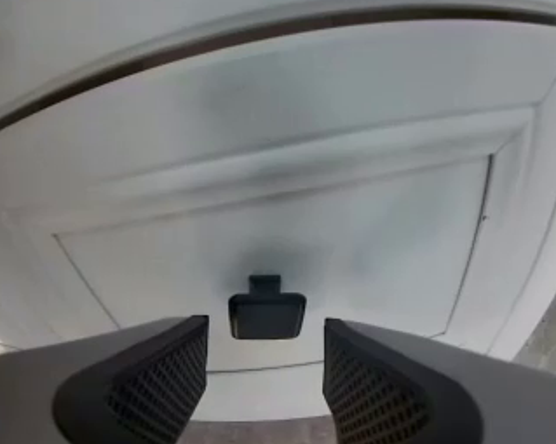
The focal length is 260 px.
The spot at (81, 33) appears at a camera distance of 68 millimeters.
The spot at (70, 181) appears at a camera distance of 109 millimeters.
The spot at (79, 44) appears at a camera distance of 70 millimeters.
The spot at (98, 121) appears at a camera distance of 94 millimeters.
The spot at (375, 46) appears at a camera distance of 85 millimeters.
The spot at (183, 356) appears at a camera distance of 83 millimeters.
